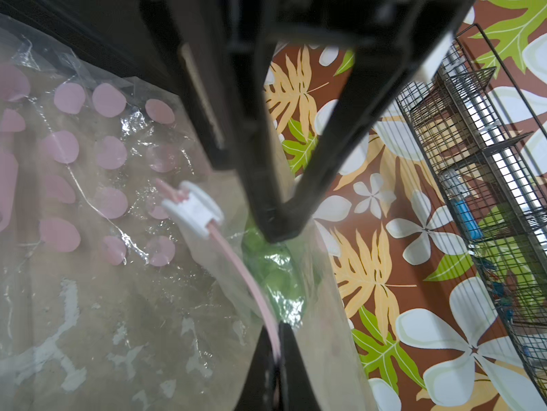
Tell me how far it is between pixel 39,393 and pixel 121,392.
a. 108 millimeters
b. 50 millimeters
b
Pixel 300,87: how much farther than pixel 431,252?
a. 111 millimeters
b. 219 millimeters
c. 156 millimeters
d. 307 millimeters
c
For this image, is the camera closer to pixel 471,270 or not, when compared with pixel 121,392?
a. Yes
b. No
b
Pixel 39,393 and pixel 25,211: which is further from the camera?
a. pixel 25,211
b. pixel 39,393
a
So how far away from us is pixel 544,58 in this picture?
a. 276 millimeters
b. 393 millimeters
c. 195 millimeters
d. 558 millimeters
b
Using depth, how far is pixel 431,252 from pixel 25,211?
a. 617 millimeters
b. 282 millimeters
a
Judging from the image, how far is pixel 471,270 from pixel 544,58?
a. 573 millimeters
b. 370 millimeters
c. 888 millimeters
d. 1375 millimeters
b
